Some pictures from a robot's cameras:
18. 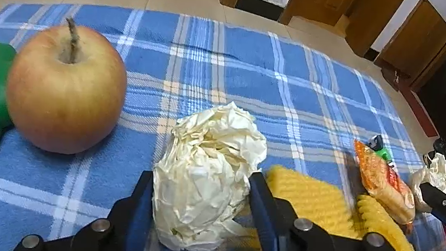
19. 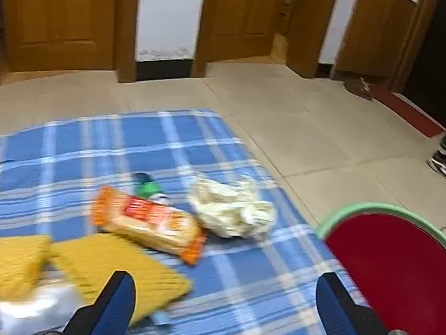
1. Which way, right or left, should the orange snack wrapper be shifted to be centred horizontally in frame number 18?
left
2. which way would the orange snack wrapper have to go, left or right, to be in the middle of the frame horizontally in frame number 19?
right
